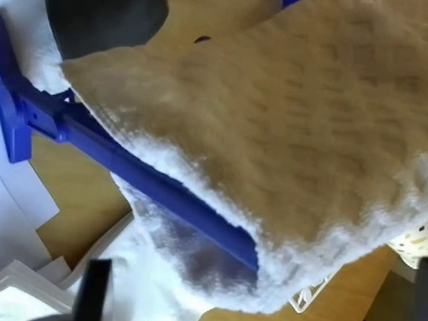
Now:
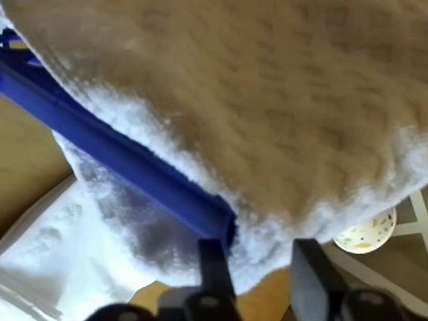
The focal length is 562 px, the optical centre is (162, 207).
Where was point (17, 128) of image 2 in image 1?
[84, 168]
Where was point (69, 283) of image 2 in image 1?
[137, 307]
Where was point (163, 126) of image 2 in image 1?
[192, 168]
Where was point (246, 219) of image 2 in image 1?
[264, 246]
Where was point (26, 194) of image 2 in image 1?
[95, 226]
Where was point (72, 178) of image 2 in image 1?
[132, 212]
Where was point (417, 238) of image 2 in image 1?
out of view
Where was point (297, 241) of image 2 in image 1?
moved
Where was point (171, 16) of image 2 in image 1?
[206, 69]
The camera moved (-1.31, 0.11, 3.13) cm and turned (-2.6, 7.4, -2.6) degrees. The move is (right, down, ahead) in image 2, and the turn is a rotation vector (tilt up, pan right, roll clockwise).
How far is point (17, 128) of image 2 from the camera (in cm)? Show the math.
In image 1: (84, 168)
Lens distortion: small
With the camera's turn undone = (84, 168) rotated by (2.6, -7.4, 2.6) degrees = (10, 136)
Disparity in y = 136 - 128 = 8 px, too small to triangulate
Depth ≈ 39.1 cm
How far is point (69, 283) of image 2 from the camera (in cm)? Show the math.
In image 1: (137, 307)
Lens distortion: small
With the camera's turn undone = (137, 307) rotated by (2.6, -7.4, 2.6) degrees = (60, 279)
Disparity in x = 60 - 69 = -9 px, too small to triangulate
Depth ≈ 48.9 cm
